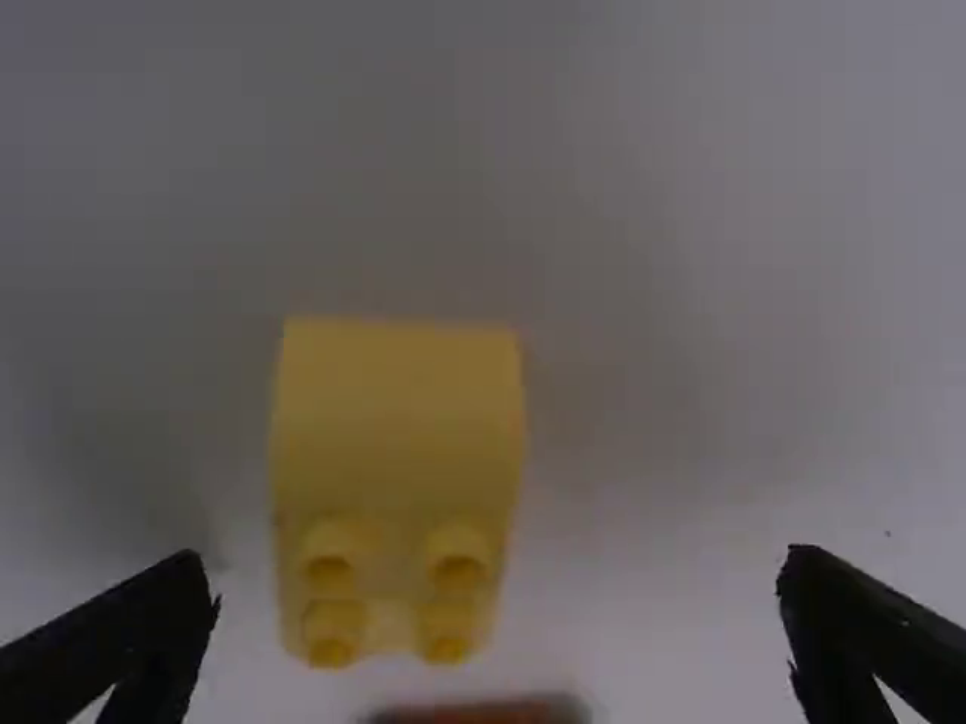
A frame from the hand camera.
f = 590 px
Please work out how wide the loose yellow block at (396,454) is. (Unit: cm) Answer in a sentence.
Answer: The breadth of the loose yellow block at (396,454) is about 3.0 cm.
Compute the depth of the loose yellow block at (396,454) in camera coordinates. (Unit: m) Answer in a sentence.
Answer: The loose yellow block at (396,454) appears at a camera distance of 0.070 m.
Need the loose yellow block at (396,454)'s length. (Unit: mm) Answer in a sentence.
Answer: Along its longest axis, the loose yellow block at (396,454) measures 50 mm.
